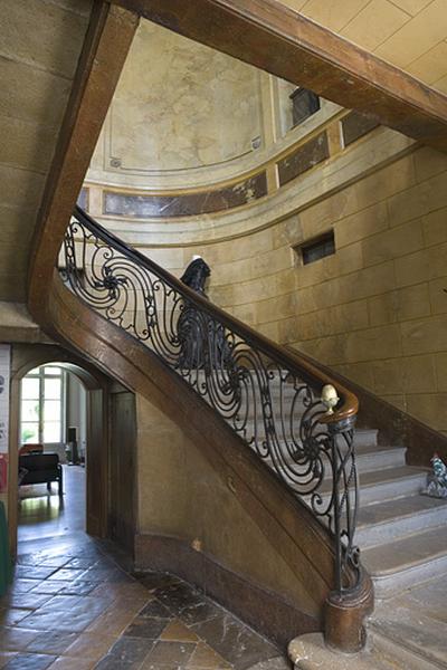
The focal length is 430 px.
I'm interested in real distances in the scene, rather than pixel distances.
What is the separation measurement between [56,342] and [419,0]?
3.57 metres

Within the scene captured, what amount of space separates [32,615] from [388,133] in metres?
4.69

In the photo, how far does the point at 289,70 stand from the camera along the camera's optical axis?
2193mm

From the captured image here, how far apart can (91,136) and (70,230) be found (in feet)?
5.91

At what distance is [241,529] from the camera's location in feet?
9.37

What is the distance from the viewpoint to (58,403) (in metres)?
14.4

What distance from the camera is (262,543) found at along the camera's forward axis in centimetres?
264

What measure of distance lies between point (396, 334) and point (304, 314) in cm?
123

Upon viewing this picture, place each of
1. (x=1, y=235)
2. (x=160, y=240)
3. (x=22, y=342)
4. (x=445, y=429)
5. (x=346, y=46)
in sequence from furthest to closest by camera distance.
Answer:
(x=160, y=240), (x=22, y=342), (x=445, y=429), (x=1, y=235), (x=346, y=46)

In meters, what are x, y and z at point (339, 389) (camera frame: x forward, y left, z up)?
(2.15, -0.57, -0.27)

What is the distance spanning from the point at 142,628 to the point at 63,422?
40.9ft

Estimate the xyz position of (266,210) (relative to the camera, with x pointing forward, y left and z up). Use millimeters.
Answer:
(5426, -538, 1558)

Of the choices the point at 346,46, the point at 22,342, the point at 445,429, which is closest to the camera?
the point at 346,46

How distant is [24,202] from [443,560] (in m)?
2.97

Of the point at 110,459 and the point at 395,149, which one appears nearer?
the point at 395,149

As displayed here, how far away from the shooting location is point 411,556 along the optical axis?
2.24 meters

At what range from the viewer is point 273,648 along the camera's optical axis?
241cm

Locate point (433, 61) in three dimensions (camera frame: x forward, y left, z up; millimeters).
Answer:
(2416, -1167, 1522)

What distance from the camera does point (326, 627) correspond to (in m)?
2.04

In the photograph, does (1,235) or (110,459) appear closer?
(1,235)

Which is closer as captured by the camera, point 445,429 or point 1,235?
point 1,235

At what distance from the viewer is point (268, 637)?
2494mm
